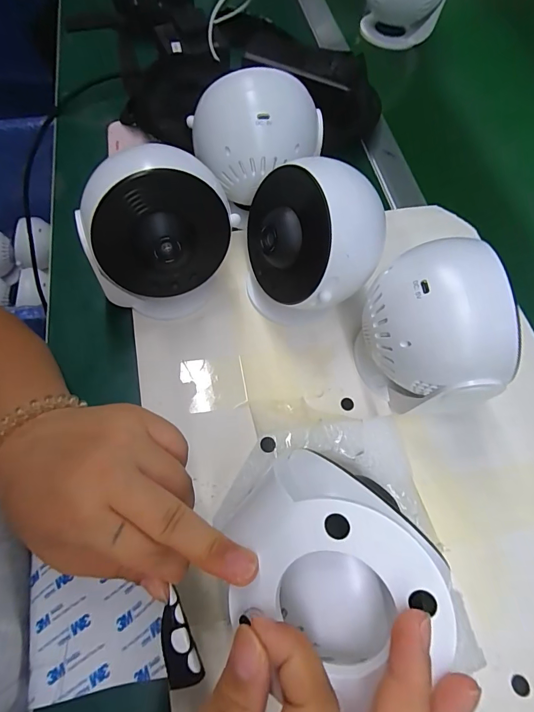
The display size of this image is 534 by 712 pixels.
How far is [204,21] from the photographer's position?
43.2cm

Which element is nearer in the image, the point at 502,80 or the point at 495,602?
the point at 495,602

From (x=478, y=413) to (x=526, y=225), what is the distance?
0.870 m

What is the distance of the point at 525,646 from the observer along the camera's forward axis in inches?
10.41

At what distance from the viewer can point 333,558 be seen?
6.78 inches

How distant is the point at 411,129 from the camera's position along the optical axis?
732 millimetres

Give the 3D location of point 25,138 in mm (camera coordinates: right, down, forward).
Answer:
(-439, -395, 656)

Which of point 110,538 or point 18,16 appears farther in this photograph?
point 18,16

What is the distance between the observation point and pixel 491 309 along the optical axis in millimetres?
231

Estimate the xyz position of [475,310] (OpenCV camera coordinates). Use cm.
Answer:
(12.0, -2.7, 23.2)

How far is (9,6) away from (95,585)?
138.9 centimetres

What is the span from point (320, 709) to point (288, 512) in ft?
0.203

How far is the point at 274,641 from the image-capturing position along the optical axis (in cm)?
14.9

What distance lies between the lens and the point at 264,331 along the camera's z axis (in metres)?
0.342

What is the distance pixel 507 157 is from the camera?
82.0 centimetres

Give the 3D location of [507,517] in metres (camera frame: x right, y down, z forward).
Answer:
(0.174, 0.118, 0.297)

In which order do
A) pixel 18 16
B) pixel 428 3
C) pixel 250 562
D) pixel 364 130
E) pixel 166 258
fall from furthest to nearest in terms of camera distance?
1. pixel 18 16
2. pixel 428 3
3. pixel 364 130
4. pixel 166 258
5. pixel 250 562

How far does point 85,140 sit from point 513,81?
2.278ft

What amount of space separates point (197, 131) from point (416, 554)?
0.343 meters

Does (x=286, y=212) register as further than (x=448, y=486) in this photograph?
No

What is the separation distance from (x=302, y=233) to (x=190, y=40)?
0.354 meters

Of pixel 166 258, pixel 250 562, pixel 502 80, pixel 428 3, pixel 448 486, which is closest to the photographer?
pixel 250 562

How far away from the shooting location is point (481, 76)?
0.634 meters
